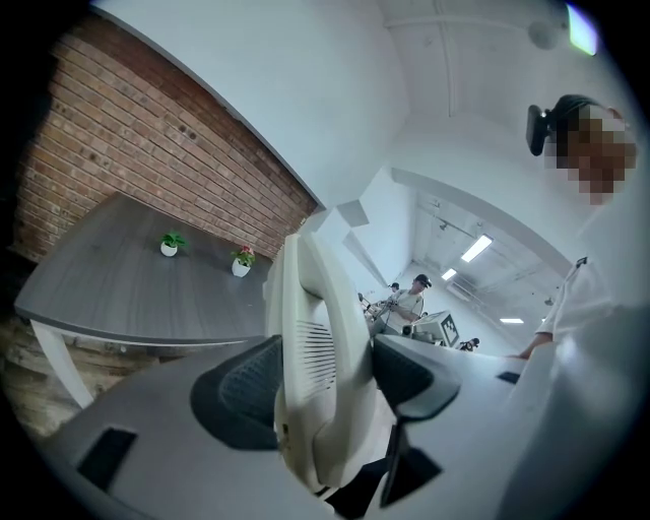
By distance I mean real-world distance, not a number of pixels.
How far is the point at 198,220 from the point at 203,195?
0.160 meters

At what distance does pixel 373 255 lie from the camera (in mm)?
2382

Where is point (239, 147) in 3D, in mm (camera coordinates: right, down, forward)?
(-508, -665, 711)

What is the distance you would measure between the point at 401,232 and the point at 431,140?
6.176ft

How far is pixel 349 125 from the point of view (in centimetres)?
95.0

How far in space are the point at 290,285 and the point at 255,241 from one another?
45.73 inches

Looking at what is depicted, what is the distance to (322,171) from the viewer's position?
3.421 ft

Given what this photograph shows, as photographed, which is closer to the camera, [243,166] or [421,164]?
[243,166]

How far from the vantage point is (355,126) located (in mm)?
987

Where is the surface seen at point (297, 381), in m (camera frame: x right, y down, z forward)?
(-0.021, 0.087, 0.093)

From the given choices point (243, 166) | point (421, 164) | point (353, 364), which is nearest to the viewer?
point (353, 364)

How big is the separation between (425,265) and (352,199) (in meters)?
4.937

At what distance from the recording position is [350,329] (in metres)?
0.094

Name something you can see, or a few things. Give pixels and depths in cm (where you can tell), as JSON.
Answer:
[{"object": "brick wall", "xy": [133, 153]}, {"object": "white shell", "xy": [317, 346], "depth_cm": 10.9}]

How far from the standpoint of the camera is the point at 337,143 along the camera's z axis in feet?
3.218

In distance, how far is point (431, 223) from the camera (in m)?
2.905

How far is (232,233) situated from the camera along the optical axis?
970 mm

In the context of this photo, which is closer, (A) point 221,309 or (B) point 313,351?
(B) point 313,351
